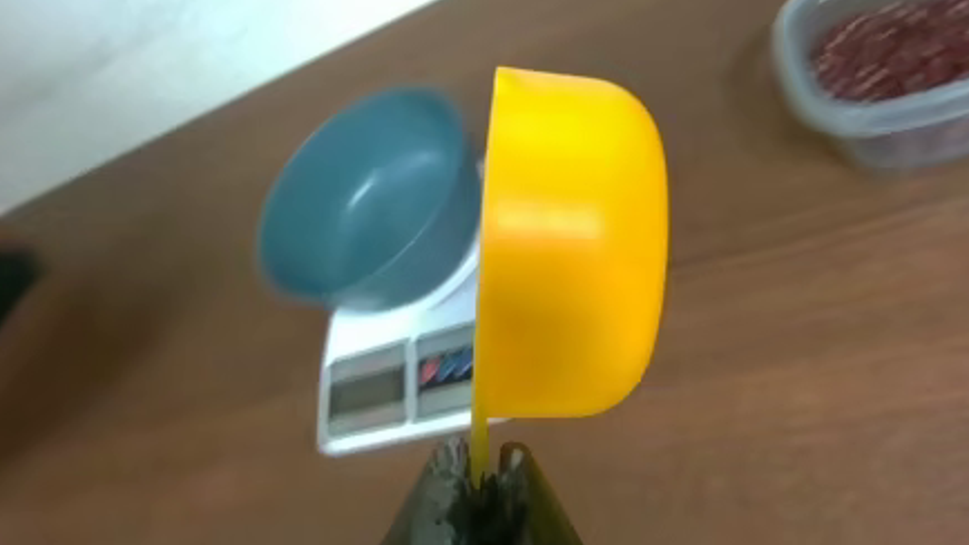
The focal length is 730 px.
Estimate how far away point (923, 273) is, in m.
0.369
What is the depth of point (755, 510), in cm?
34.7
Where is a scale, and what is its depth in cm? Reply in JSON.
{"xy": [396, 371], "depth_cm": 48.4}
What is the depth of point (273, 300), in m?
0.630
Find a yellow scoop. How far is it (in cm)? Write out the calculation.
Pixel: (574, 168)
Edge pixels: (565, 416), (581, 79)
Apparent span = sqrt((581 - 565)^2 + (416 - 79)^2) = 337 px
True span ≈ 5.0 cm
Depth = focal length * true span / apparent span = 730 * 5.0 / 337 = 10.8 cm
